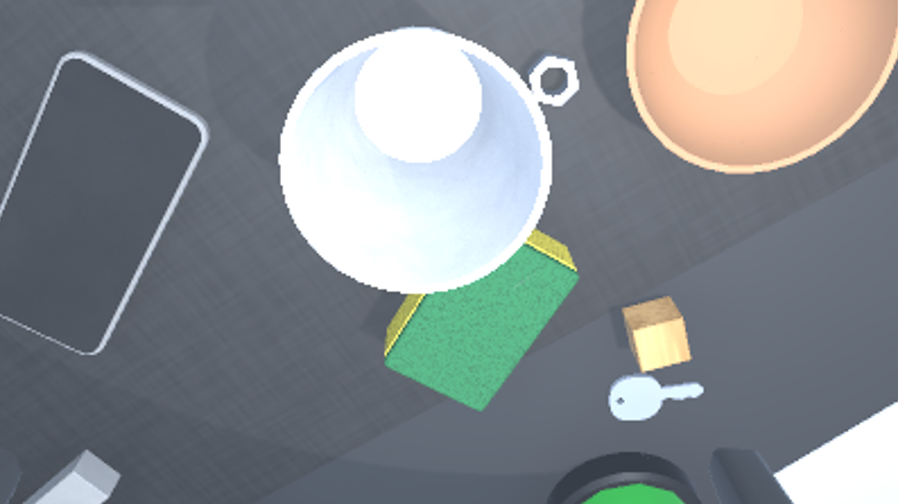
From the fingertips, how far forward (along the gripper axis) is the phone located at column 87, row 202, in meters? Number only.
0.248
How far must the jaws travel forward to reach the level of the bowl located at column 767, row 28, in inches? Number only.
10.2
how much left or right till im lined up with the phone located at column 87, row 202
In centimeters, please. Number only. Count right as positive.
-14.8
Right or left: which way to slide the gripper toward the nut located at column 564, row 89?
right
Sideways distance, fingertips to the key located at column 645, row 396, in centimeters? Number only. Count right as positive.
12.4
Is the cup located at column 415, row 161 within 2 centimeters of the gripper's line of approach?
No.
